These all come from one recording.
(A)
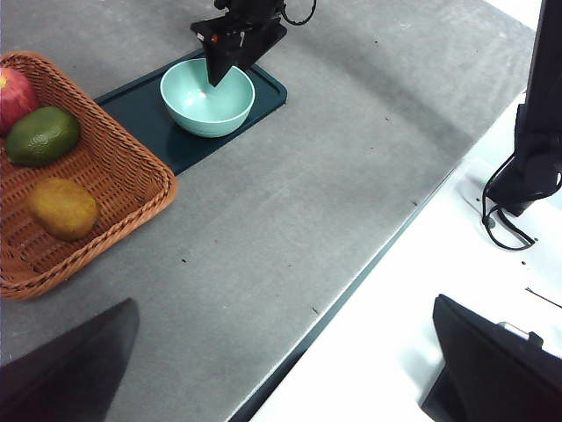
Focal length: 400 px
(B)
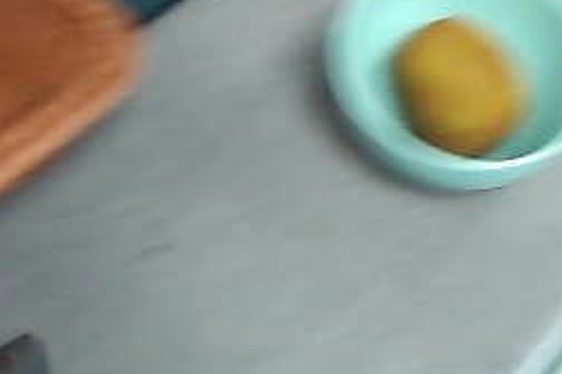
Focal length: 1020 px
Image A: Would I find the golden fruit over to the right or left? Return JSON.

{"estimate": "left"}

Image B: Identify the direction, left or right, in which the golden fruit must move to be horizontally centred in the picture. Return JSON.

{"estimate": "left"}

